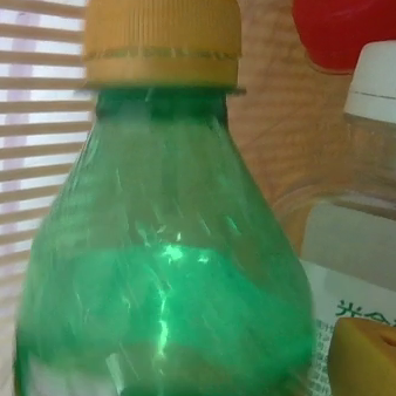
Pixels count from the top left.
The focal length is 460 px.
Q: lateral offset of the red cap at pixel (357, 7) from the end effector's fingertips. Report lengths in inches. It comes to 2.0 in to the right.
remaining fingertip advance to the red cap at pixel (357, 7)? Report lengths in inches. I'd say 2.4 in.
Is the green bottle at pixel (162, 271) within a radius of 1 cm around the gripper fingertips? No
